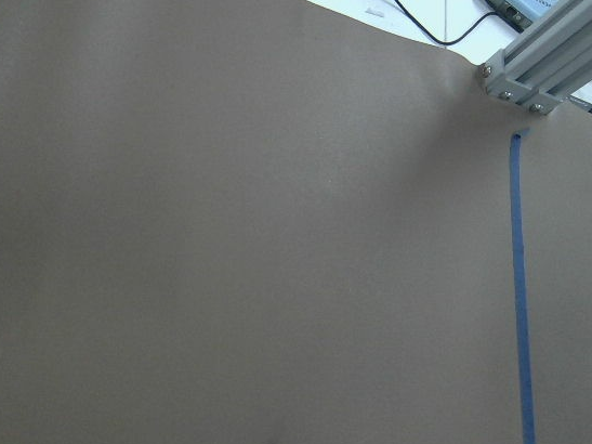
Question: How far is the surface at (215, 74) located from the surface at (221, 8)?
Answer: 5.8 centimetres

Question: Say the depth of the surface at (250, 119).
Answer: 34.4 centimetres

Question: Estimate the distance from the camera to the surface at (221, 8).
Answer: 36.8 centimetres

